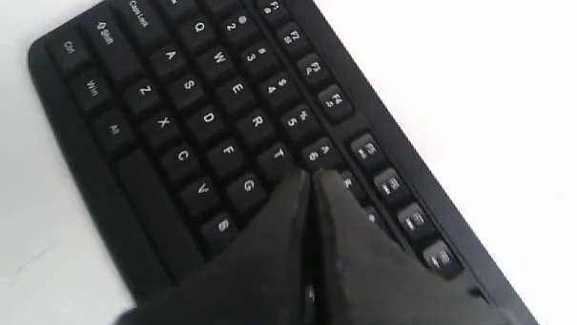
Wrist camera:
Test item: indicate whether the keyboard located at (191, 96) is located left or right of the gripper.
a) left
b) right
a
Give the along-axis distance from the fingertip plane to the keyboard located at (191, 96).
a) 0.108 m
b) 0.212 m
a
